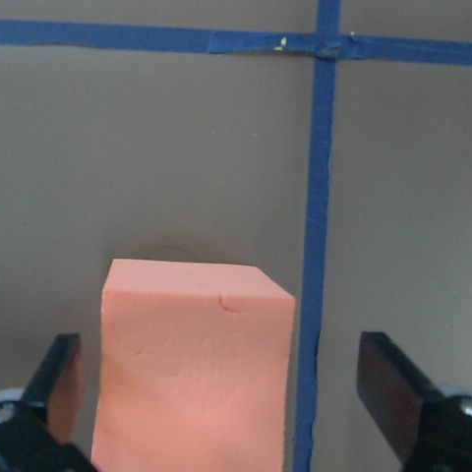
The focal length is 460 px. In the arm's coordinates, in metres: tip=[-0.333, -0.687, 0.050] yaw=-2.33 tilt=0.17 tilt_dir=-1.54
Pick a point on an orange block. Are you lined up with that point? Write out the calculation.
Orange block: pixel (196, 334)
Spot straight below the gripper: (219, 346)
Error right in the picture ≈ -0.010 m
Error up in the picture ≈ 0.010 m
Picture right, in the arm's axes = (cos(yaw), sin(yaw)) = (cos(-2.33), sin(-2.33)) = (-0.688, -0.725)
Picture up, in the arm's axes = (-sin(yaw), cos(yaw)) = (0.725, -0.688)
Move = error right × picture right + error up × picture up = -0.010 × (-0.688, -0.725) + 0.010 × (0.725, -0.688) = (0.014, 0.000) m
New position = tip + move = (-0.333, -0.687) + (0.014, 0.000) = (-0.319, -0.687) m
Distance to move = √(0.014² + 0.000²) = 0.014 m
Lined up (within 0.02 m)? 0.014 < 0.02, so yes
